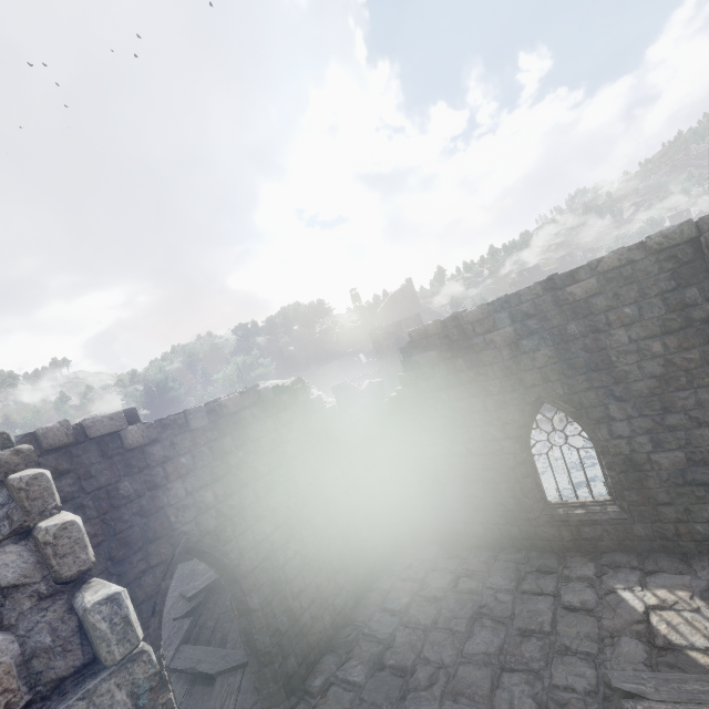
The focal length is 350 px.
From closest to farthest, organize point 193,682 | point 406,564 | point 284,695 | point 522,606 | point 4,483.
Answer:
point 4,483 → point 284,695 → point 522,606 → point 193,682 → point 406,564

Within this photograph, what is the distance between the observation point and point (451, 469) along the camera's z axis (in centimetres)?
1074

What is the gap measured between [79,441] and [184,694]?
7136 mm

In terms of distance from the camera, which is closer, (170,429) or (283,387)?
(170,429)

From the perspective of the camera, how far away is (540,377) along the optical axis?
8.91 m

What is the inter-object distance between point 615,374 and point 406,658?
25.6 ft

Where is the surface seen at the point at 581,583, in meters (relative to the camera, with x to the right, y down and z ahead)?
(5.23, 5.28, 8.18)

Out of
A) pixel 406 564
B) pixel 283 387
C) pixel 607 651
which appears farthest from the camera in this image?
pixel 283 387

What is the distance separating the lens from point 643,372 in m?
7.79

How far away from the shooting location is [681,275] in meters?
7.15

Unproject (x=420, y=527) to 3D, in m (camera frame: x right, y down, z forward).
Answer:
(2.17, 5.70, 11.66)

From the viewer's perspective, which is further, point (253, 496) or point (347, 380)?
point (347, 380)

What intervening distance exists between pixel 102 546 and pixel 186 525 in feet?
4.54

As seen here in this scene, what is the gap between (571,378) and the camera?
854cm

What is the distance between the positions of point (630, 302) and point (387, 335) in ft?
101

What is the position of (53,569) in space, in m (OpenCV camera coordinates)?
(-1.95, 1.40, 2.30)

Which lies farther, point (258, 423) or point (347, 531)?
point (347, 531)

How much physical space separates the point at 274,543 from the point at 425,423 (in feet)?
17.8

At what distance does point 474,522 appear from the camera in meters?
10.6

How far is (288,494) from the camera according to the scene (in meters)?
8.92

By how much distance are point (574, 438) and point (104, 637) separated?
3129 centimetres

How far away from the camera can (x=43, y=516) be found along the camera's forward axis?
2529mm

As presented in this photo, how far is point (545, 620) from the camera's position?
7543 millimetres
